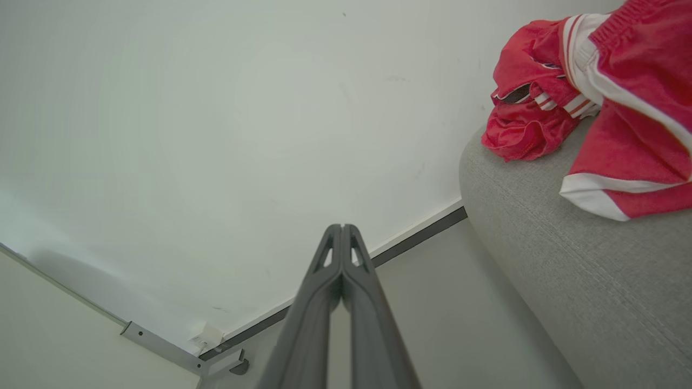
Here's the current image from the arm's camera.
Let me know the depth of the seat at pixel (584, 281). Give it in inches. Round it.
Estimated at 8 inches.
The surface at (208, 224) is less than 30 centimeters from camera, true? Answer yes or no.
no
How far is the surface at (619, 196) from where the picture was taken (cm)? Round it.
The surface at (619, 196) sits about 18 centimeters away.
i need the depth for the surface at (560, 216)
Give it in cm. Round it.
Looks like 23 centimeters.
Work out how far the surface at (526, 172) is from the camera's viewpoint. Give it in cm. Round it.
Somewhere near 28 centimeters.
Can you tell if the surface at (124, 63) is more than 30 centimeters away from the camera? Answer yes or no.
yes
